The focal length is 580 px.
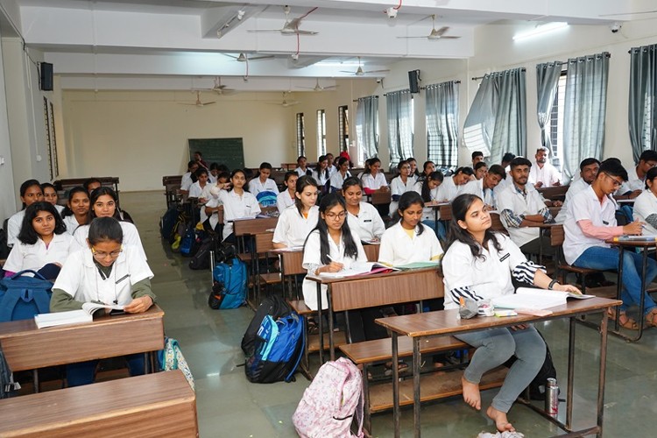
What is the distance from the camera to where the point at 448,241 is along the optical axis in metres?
2.92

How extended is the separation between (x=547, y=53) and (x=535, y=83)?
473mm

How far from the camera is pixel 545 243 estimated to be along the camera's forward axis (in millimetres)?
5039

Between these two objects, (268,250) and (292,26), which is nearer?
(268,250)

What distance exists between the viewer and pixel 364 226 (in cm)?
467

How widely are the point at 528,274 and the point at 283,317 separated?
1.44 metres

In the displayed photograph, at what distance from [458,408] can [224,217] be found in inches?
150

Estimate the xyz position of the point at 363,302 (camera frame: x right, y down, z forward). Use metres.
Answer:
(0.19, 0.45, 3.15)

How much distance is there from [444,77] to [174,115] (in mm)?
11349

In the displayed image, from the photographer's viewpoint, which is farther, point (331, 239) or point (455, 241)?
point (331, 239)

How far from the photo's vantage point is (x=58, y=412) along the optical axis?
69.2 inches

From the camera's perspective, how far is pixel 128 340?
7.96ft

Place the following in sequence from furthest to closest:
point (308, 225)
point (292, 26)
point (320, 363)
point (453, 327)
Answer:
point (292, 26)
point (308, 225)
point (320, 363)
point (453, 327)

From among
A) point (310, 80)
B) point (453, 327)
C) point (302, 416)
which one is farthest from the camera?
point (310, 80)

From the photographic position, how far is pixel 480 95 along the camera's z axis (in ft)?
32.2

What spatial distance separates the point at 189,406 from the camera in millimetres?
1828

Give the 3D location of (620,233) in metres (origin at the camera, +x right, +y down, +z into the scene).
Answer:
(2.14, 0.11, 4.25)

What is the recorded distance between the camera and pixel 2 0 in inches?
228

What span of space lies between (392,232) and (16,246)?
2435 millimetres

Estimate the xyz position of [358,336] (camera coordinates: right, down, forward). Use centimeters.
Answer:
(18, 72, 354)

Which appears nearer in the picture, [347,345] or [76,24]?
[347,345]

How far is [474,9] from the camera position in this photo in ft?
20.7

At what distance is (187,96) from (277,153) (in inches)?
143
